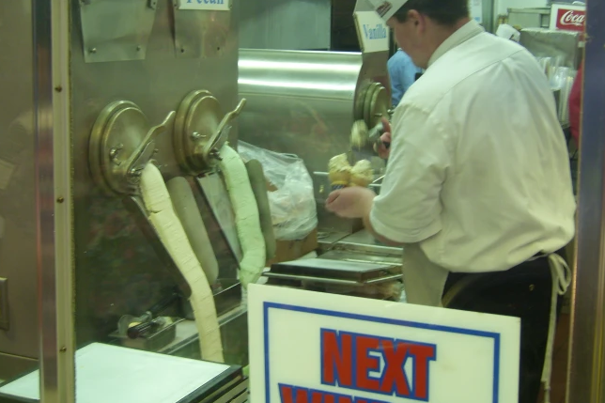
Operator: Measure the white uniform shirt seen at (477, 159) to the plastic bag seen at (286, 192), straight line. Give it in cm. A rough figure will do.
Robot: 88 cm
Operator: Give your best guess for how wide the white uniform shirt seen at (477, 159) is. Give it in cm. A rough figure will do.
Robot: 60 cm
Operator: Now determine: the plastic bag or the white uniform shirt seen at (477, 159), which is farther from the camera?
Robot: the plastic bag
